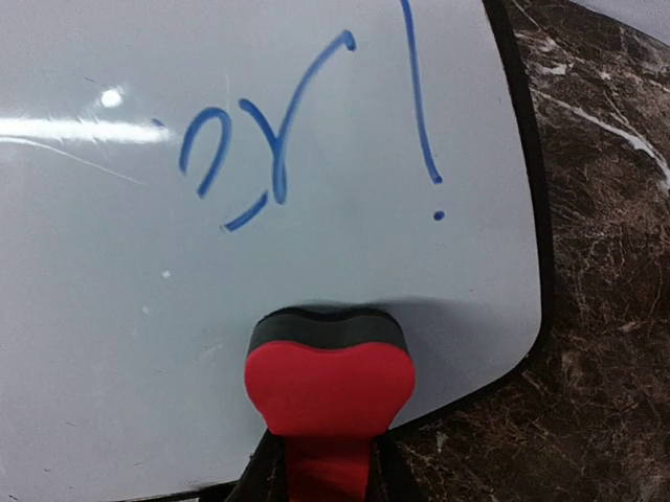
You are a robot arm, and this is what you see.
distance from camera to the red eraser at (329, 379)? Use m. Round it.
0.08 m

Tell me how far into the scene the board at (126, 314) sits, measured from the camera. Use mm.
83 mm

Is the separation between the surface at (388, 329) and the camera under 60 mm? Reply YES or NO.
NO

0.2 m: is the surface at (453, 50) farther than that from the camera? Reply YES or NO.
NO

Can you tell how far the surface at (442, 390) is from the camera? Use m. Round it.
0.11 m

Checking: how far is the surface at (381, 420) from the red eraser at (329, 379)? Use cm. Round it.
2 cm

